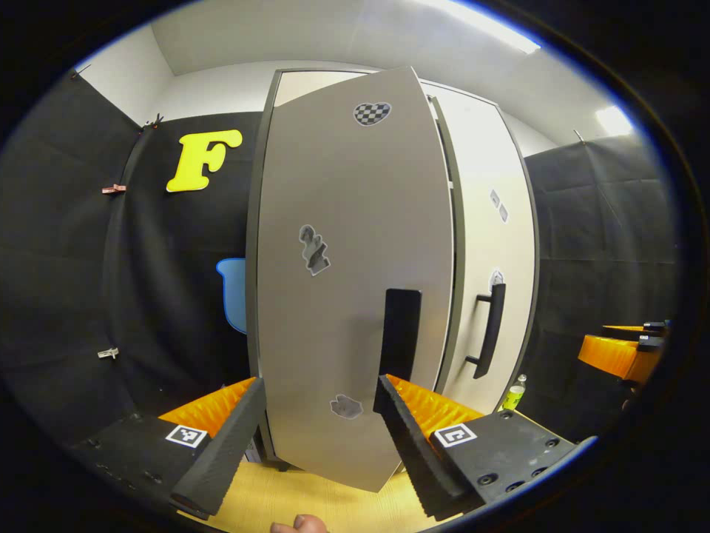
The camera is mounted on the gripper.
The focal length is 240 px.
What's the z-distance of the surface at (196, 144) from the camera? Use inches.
Approximately 31 in
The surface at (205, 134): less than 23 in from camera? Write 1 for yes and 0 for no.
0
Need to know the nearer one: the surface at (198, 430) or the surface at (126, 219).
The surface at (198, 430)
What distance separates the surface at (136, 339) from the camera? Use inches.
Approximately 23 in
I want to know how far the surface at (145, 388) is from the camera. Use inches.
Approximately 22 in
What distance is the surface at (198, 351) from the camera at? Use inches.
Approximately 30 in
